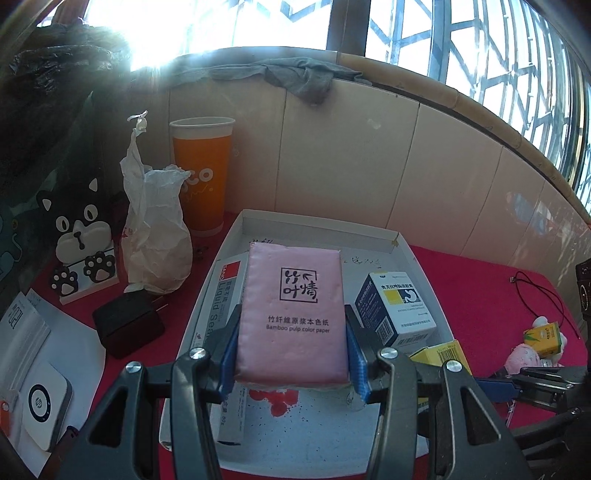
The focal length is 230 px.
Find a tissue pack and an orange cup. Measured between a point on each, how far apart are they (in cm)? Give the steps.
Tissue pack: pixel (292, 337), depth ~ 9.1 cm
Orange cup: pixel (202, 142), depth ~ 23.3 cm
Difference in the image plane ~ 19.6 cm
Depth difference = 23.3 - 9.1 = 14.2 cm
Total distance = sqrt(difference in the image plane**2 + depth difference**2) = sqrt(19.6**2 + 14.2**2) = 24.2 cm
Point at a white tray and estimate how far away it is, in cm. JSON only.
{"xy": [321, 439], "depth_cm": 13.7}
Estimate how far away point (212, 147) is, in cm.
24.5
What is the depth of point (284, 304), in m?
0.100
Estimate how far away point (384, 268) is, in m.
0.324
